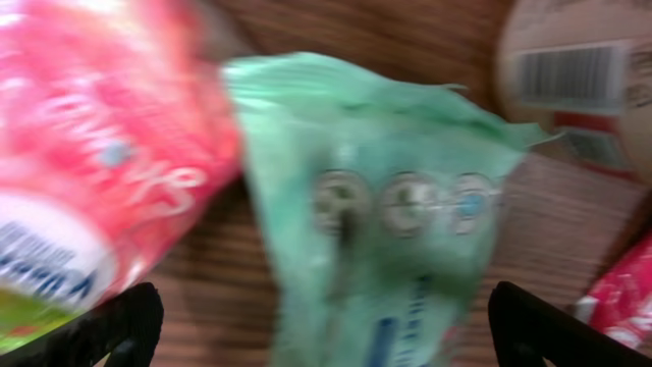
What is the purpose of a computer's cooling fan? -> A cooling fan moves air through the computer to carry heat away from its components.
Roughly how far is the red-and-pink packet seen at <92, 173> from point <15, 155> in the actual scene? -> 1.2 cm
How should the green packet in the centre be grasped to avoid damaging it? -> Gently, by its sides, without crushing
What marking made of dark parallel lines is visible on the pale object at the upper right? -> A barcode
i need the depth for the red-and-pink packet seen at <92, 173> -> 6.6 cm
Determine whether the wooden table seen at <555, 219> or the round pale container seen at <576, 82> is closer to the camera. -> the round pale container
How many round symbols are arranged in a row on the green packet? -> There are three round symbols in a row on the green packet.
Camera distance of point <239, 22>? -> 9.1 cm
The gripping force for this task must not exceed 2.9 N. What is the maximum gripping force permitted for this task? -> 2.9 N
